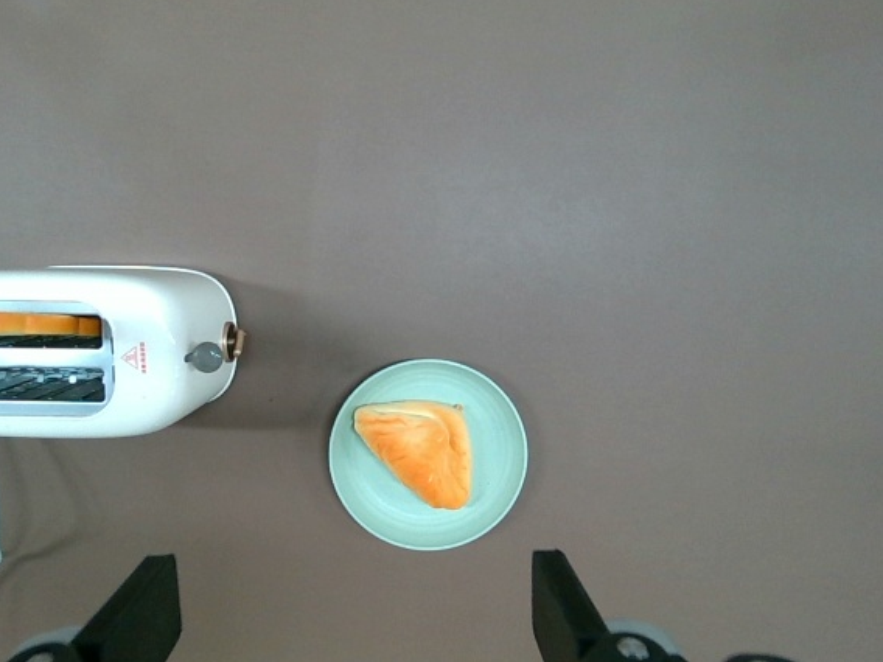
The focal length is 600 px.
The separation between the fingertips and the small grey round toaster button at (205,358) measures 35 centimetres.
